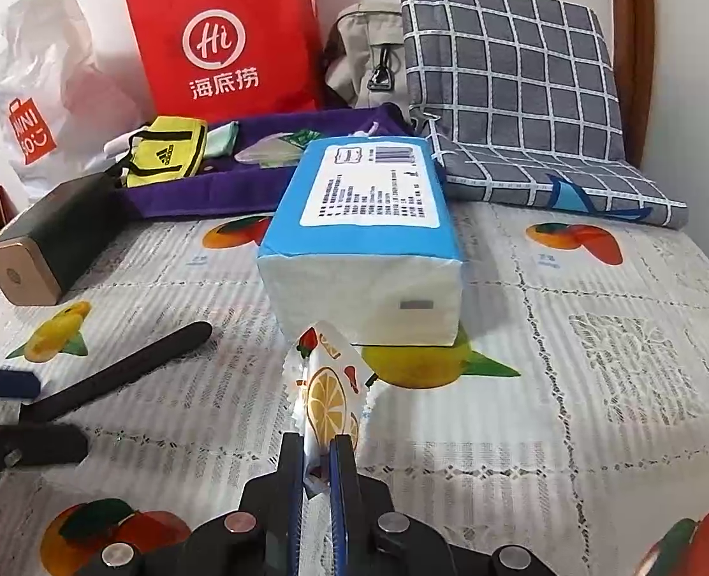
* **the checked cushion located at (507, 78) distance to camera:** 374 millimetres
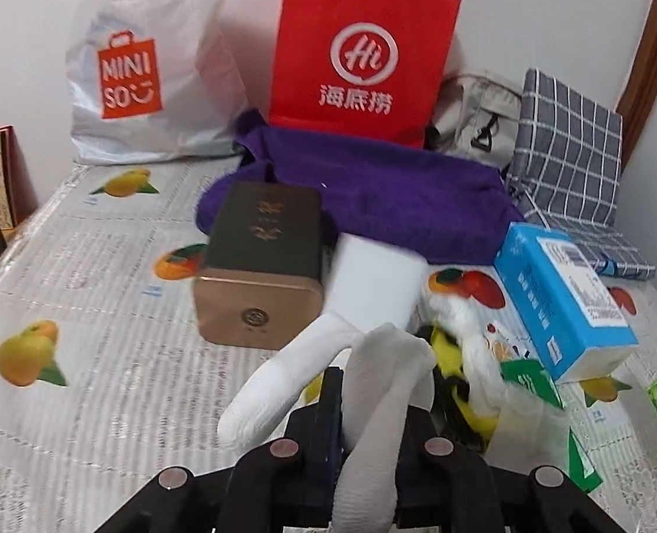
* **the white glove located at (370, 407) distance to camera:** 95 millimetres
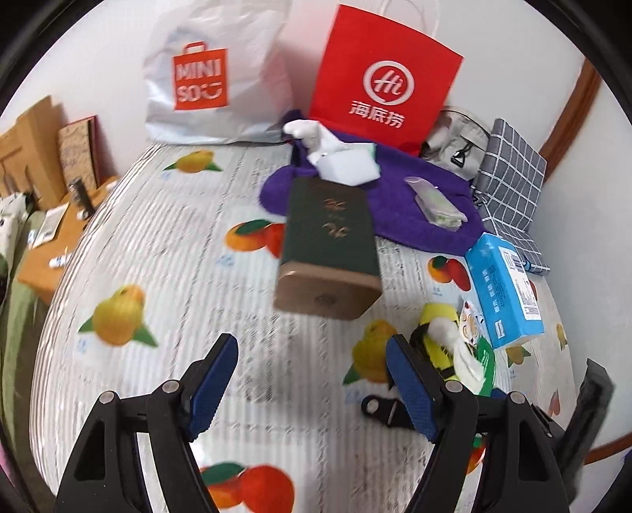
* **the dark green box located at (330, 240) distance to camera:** 188 millimetres
